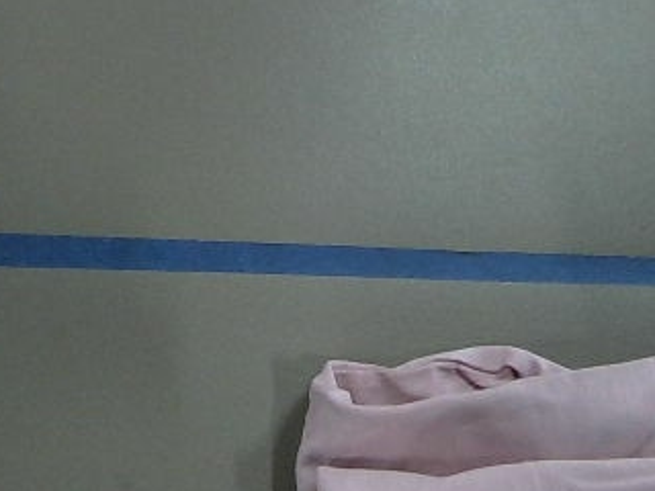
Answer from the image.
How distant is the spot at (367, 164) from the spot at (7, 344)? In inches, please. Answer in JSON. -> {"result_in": 4.8}
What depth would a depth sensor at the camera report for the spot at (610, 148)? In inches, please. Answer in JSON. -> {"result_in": 13.0}
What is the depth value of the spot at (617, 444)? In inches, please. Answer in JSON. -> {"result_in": 12.0}
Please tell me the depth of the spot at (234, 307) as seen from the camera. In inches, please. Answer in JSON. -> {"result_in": 11.5}
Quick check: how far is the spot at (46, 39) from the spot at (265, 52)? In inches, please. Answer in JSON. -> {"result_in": 2.8}
